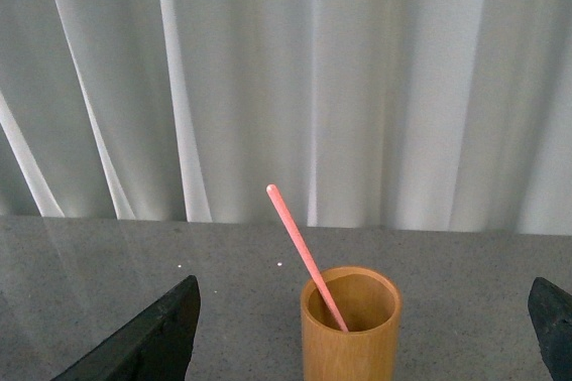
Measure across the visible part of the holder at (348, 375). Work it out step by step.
Real size ≈ 7.5 cm
Edges: (303, 350), (395, 350)
Apparent size = 395 − 303 = 92 px
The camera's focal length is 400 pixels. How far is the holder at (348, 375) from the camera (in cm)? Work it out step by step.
Depth = focal length × real size ÷ apparent size = 400 × 7.5 ÷ 92 = 32.6 cm
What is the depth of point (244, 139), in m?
0.591
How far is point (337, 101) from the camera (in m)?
0.538
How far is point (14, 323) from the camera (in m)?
0.479
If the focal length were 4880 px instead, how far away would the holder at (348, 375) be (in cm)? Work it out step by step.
Depth = focal length × real size ÷ apparent size = 4880 × 7.5 ÷ 92 = 397.8 cm
